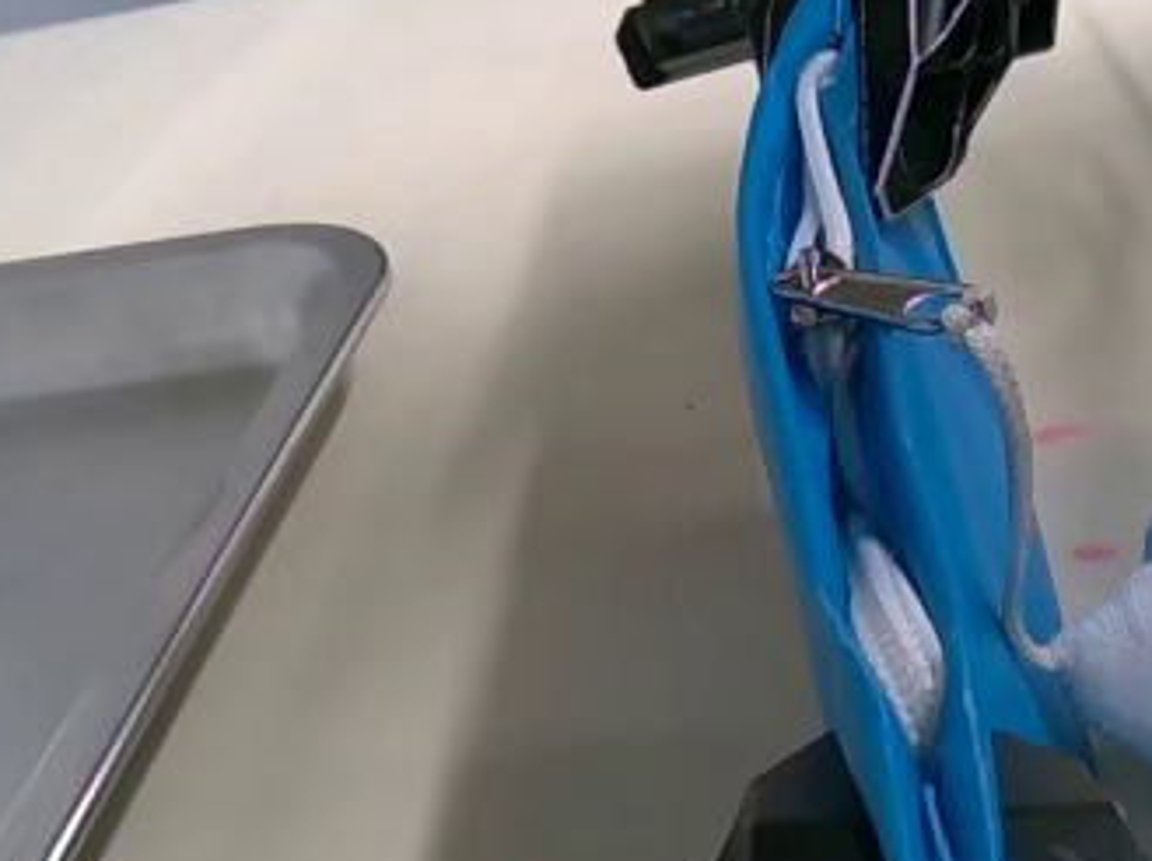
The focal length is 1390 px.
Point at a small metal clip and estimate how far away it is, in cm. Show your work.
Pixel: (817, 285)
Endpoints: (775, 284), (992, 299)
Span in pixels = √((992 − 775)² + (299 − 284)²) = 218 px
Real span ≈ 1.6 cm
Distance from the camera = focal length × real span / span in pixels = 1390 × 1.6 / 218 = 10.2 cm
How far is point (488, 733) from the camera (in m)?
0.211
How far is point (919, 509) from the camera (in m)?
0.091
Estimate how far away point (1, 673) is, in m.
0.241
